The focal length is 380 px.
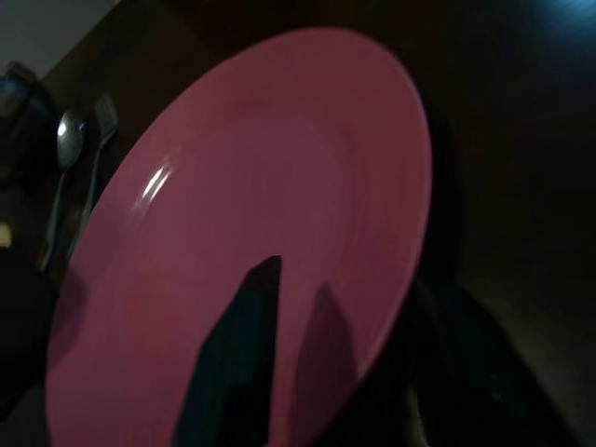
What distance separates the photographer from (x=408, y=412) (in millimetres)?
103

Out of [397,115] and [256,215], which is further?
[256,215]

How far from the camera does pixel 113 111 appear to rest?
359 mm

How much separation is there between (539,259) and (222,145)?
0.16 meters

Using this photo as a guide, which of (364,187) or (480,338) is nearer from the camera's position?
(480,338)

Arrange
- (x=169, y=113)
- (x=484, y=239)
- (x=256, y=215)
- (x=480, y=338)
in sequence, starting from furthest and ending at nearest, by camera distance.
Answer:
(x=169, y=113), (x=256, y=215), (x=484, y=239), (x=480, y=338)

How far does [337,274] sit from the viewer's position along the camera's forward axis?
12.0 cm

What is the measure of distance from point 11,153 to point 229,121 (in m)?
0.33

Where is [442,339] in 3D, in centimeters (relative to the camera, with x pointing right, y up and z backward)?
(2.9, -2.4, -7.5)

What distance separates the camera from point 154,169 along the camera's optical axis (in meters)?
0.24

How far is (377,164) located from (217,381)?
0.278 feet

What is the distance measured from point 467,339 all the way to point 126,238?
0.20 metres

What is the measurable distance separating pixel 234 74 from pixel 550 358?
0.18 meters

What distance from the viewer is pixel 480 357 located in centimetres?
6.9

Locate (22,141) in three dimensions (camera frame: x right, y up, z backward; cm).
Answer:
(-29.4, 8.4, -40.1)

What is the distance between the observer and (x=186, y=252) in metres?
0.19

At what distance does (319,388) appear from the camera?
9.3 centimetres

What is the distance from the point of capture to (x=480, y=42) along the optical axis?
14.1 centimetres

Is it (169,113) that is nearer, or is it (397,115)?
(397,115)

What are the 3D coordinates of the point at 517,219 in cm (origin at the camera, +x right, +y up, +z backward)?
(6.5, 0.0, -11.0)

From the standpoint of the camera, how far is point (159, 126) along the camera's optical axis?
0.769 feet

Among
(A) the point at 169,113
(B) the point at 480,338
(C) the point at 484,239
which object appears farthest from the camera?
(A) the point at 169,113

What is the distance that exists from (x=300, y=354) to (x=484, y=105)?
104 millimetres
